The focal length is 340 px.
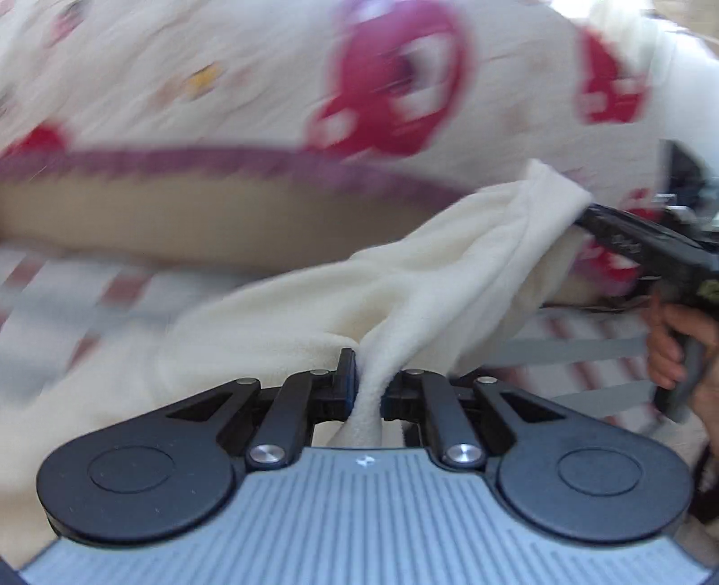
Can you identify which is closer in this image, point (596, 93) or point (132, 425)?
point (132, 425)

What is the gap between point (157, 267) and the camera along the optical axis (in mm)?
482

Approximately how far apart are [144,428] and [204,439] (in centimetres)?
1.7

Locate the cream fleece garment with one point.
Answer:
(405, 297)

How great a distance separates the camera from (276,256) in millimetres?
502

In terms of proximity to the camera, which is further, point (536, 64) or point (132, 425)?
point (536, 64)

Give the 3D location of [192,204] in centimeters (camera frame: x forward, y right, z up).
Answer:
(42.4, -24.4, 12.1)

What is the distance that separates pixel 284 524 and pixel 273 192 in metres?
0.437

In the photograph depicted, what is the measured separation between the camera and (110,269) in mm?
446

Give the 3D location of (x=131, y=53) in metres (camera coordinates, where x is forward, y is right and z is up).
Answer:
(0.266, -0.291, 0.295)

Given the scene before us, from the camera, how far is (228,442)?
0.071 metres

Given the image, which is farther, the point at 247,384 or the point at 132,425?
the point at 247,384

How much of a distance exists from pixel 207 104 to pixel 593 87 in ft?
1.826

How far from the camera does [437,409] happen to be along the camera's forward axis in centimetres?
8.2

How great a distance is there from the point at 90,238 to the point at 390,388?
0.573 metres

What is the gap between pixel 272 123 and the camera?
36.2 cm

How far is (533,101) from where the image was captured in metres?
0.377

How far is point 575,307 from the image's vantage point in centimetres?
73.3
